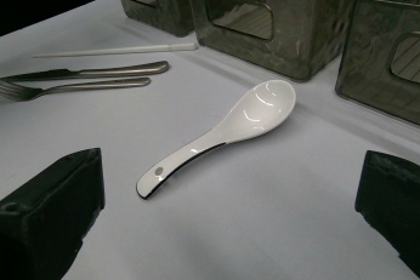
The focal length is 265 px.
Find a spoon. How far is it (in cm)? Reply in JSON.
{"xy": [231, 127], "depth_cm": 20.0}
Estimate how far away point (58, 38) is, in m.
0.417
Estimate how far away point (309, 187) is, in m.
0.161
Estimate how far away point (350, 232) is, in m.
0.139
